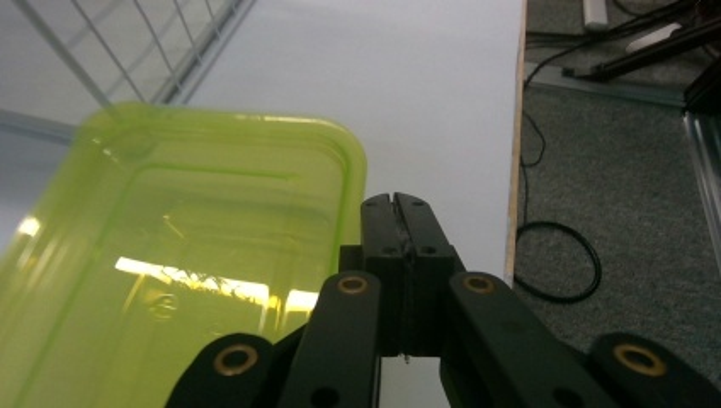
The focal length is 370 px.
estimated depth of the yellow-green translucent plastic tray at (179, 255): 169 mm
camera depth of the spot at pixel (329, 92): 217 mm
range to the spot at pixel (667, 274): 818 mm
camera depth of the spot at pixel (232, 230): 175 mm
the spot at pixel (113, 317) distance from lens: 157 mm
